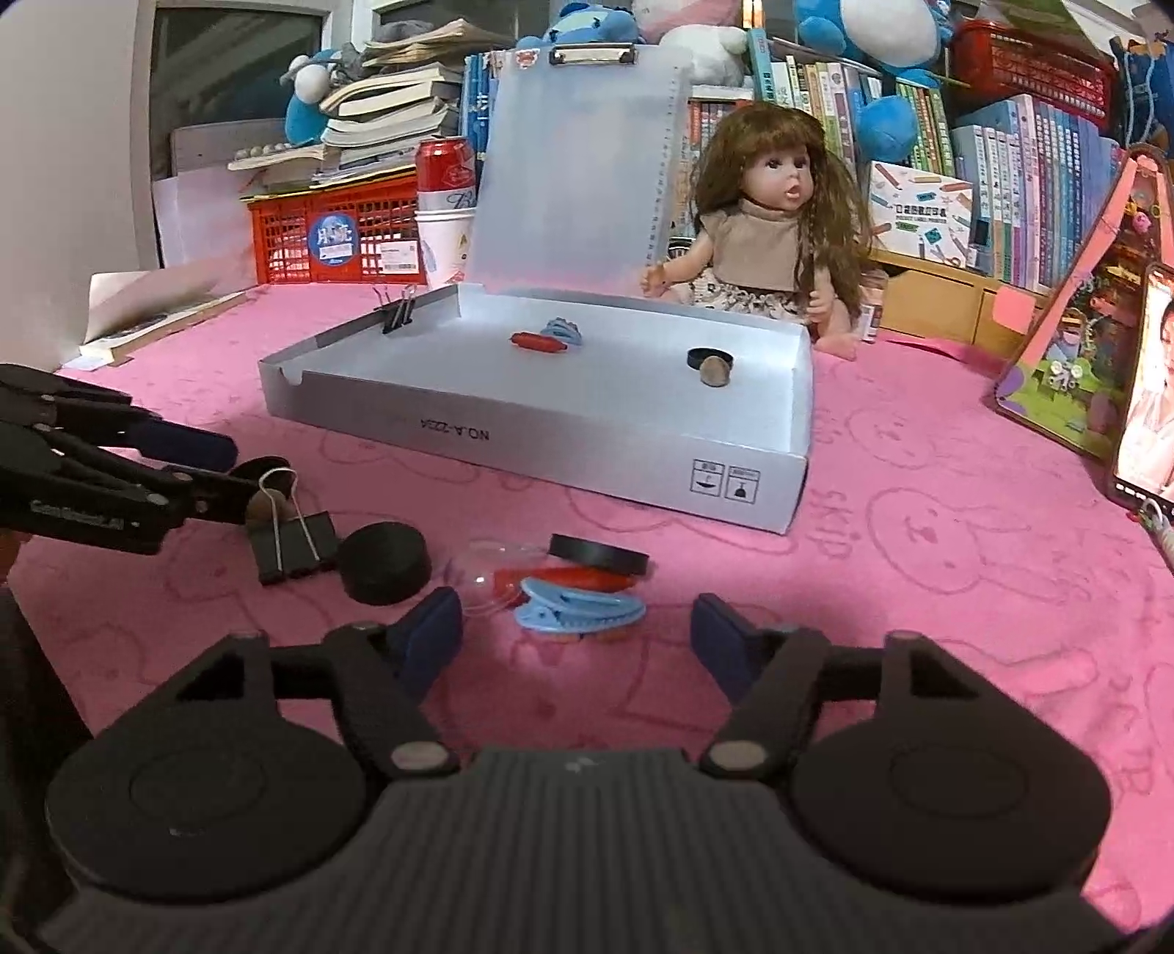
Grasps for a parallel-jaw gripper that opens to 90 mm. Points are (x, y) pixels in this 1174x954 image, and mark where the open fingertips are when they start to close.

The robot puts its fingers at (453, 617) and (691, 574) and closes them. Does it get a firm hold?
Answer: Yes

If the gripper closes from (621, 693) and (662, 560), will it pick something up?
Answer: No

